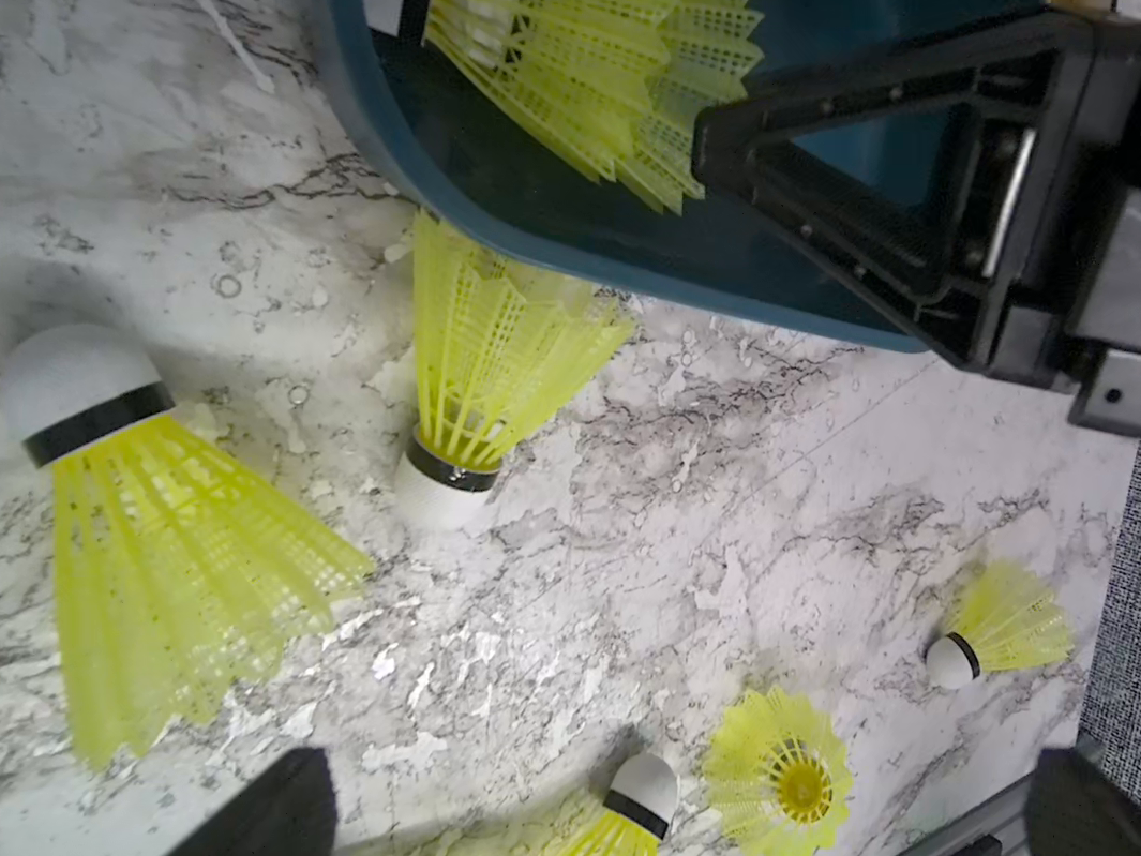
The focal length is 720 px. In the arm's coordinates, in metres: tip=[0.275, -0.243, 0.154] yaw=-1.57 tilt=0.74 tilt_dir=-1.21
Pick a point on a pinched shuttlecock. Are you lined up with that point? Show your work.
Pinched shuttlecock: at (778, 780)
Going straight down, the gripper lands at: (338, 476)
Error right in the picture ~ 0.164 m
Error up in the picture ~ -0.170 m
Picture right, in the arm's axes = (cos(yaw), sin(yaw)) = (cos(-1.57), sin(-1.57)) = (0.001, -1.000)
Picture up, in the arm's axes = (-sin(yaw), cos(yaw)) = (1.000, 0.001)
Move = error right * picture right + error up * picture up = 0.164 * (0.001, -1.000) + (-0.170) * (1.000, 0.001) = (-0.170, -0.164) m
Goal = tip + move = (0.275, -0.243) + (-0.170, -0.164) = (0.105, -0.407) m
Length of the move = sqrt((-0.170)**2 + (-0.164)**2) = 0.236 m
Lined up (within 0.02 m)? 0.236 >= 0.02, so no
